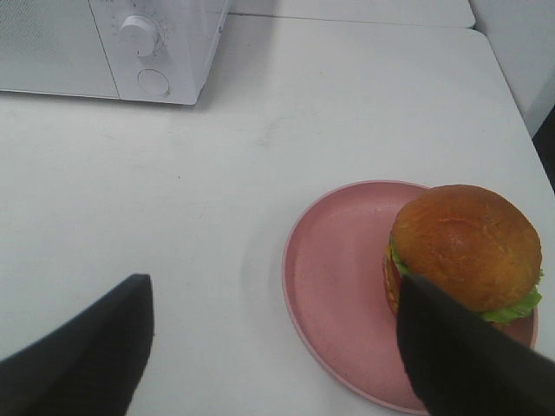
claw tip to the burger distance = 221 mm
